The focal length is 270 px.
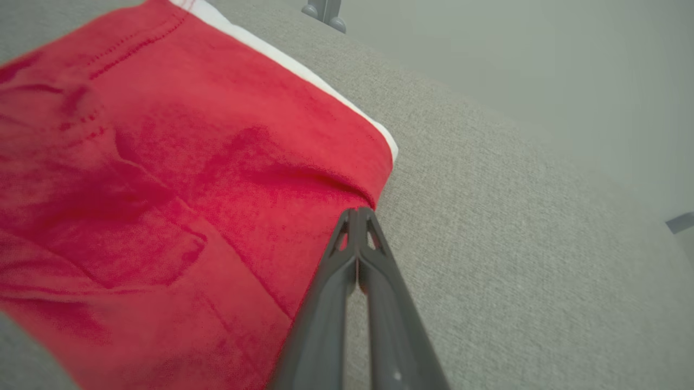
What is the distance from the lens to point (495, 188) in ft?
0.658

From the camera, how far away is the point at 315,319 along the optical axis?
0.201 feet

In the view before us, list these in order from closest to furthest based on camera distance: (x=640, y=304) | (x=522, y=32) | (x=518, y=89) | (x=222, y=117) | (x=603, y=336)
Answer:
(x=222, y=117), (x=603, y=336), (x=640, y=304), (x=522, y=32), (x=518, y=89)

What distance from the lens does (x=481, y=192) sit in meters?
0.194

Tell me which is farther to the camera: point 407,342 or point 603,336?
point 603,336

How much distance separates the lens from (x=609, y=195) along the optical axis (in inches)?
9.88

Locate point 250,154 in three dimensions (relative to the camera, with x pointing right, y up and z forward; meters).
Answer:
(-0.042, 0.017, 0.117)

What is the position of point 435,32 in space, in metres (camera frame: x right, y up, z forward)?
(0.175, 0.319, 0.524)

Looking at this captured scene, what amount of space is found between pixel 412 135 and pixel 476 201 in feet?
0.218

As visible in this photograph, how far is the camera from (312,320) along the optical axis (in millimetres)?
61

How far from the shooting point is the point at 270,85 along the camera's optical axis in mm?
130

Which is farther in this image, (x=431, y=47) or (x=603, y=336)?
(x=431, y=47)

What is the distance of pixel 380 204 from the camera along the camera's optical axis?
161 mm

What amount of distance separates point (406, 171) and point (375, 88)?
91 millimetres

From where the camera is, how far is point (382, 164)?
0.455ft

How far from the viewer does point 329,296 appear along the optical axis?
0.222 ft

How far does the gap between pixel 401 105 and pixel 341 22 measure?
1.545ft

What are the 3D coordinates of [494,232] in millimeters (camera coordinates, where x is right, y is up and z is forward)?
(97, -25, 176)

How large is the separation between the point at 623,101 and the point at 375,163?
2.069 ft

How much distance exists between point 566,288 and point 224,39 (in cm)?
24.7

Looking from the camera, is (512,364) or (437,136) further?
(437,136)

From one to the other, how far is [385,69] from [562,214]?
0.646ft

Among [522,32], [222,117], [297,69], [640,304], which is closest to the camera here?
[222,117]
